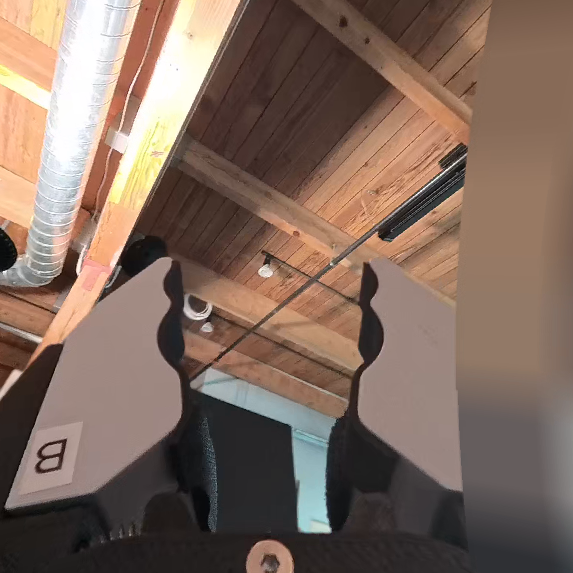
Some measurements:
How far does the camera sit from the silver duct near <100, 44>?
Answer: 1668 mm
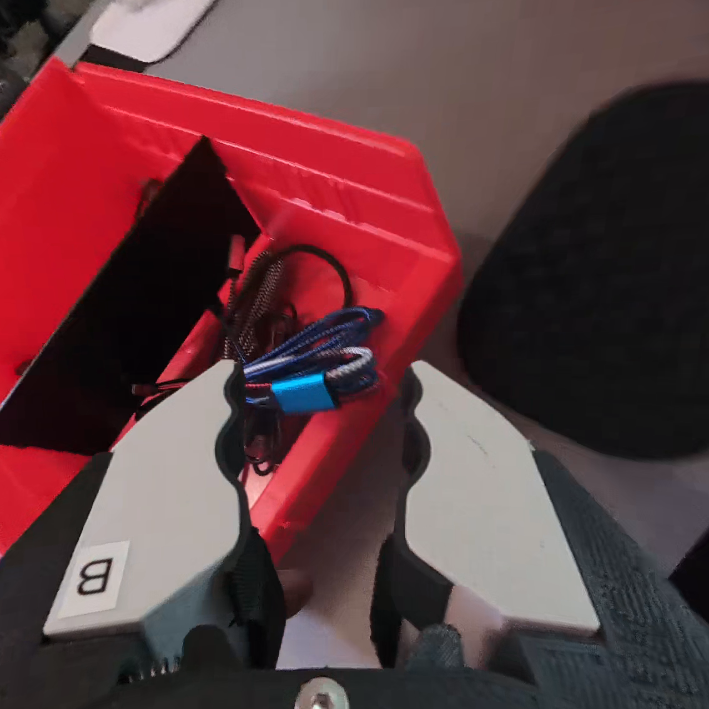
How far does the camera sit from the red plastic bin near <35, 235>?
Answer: 317 mm
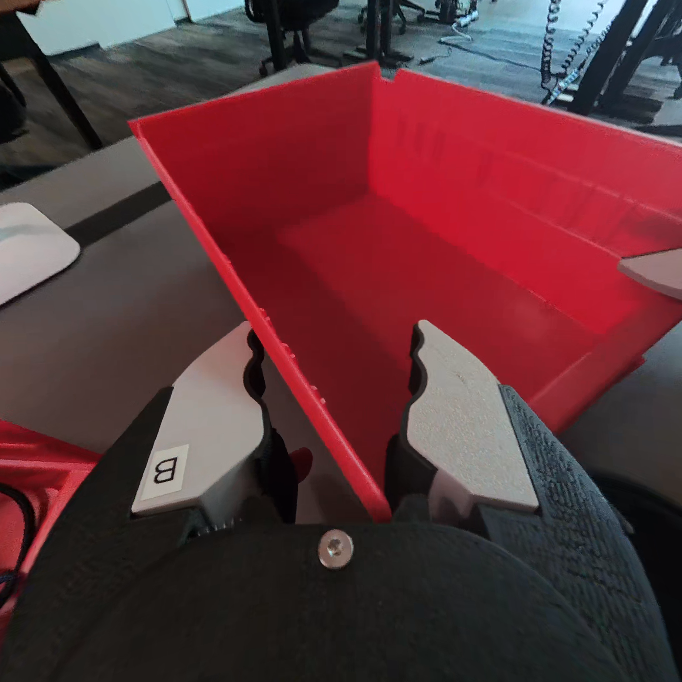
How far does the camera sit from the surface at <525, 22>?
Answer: 2943 mm
